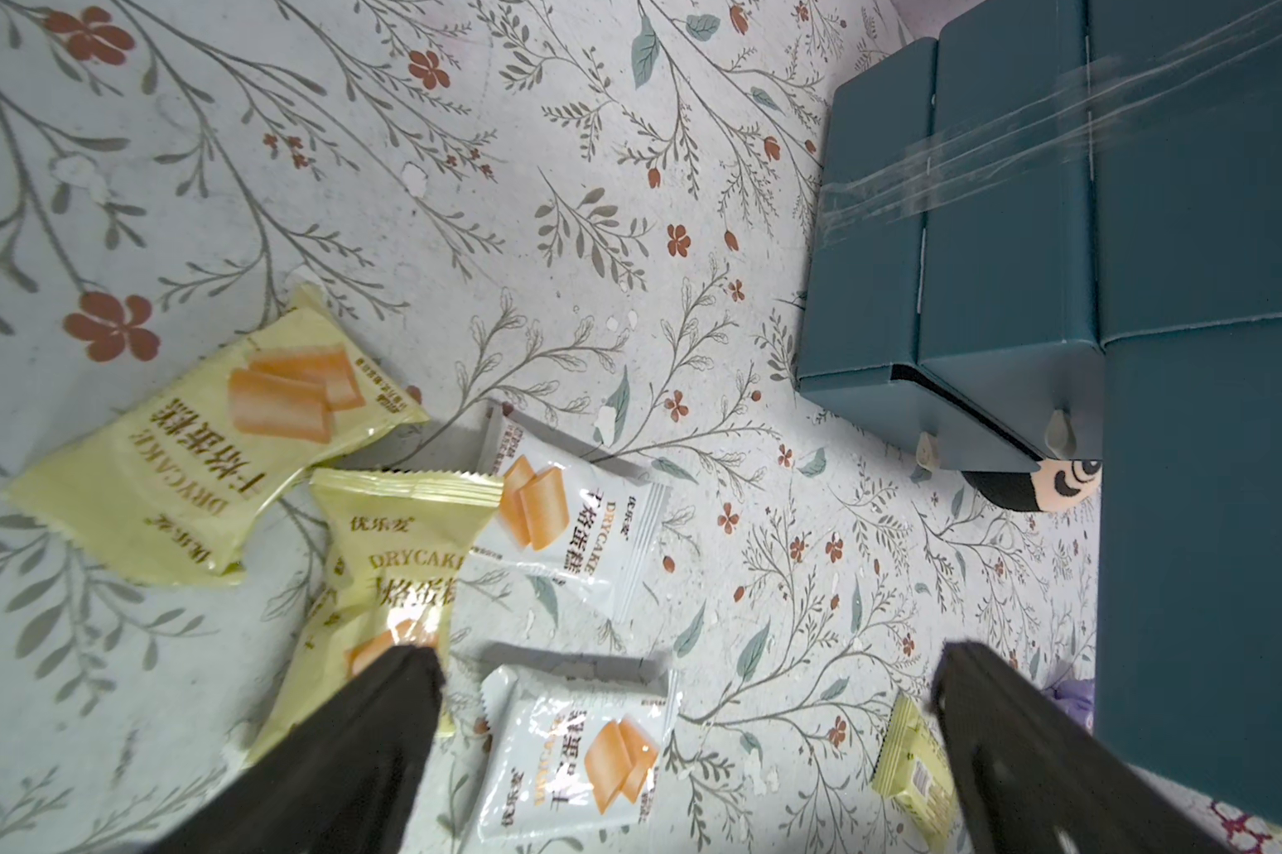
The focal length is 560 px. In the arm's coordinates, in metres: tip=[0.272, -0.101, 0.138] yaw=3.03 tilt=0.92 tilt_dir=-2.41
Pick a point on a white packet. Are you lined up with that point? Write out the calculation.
White packet: pixel (583, 733)
Spot straight below the gripper: (451, 565)
Offset right in the image ≈ 0.046 m
Offset up in the image ≈ -0.059 m
Image right, in the arm's axes = (cos(yaw), sin(yaw)) = (cos(3.03), sin(3.03)) = (-0.994, 0.111)
Image up, in the arm's axes = (-sin(yaw), cos(yaw)) = (-0.111, -0.994)
Move = offset right × image right + offset up × image up = 0.046 × (-0.994, 0.111) + (-0.059) × (-0.111, -0.994) = (-0.039, 0.064) m
New position = tip + move = (0.272, -0.101) + (-0.039, 0.064) = (0.233, -0.037) m
Length of the move = √((-0.039)² + 0.064²) = 0.075 m
Lined up (within 0.02 m)? 0.075 ≥ 0.02, so no
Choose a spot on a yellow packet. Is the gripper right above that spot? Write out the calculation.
Yellow packet: pixel (157, 492)
Spot straight below the gripper: (451, 565)
Offset right in the image ≈ -0.076 m
Offset up in the image ≈ 0.026 m
Image right, in the arm's axes = (cos(yaw), sin(yaw)) = (cos(3.03), sin(3.03)) = (-0.994, 0.111)
Image up, in the arm's axes = (-sin(yaw), cos(yaw)) = (-0.111, -0.994)
Move = offset right × image right + offset up × image up = -0.076 × (-0.994, 0.111) + 0.026 × (-0.111, -0.994) = (0.073, -0.034) m
New position = tip + move = (0.272, -0.101) + (0.073, -0.034) = (0.345, -0.135) m
Length of the move = √(0.073² + (-0.034)²) = 0.081 m
Lined up (within 0.02 m)? 0.081 ≥ 0.02, so no
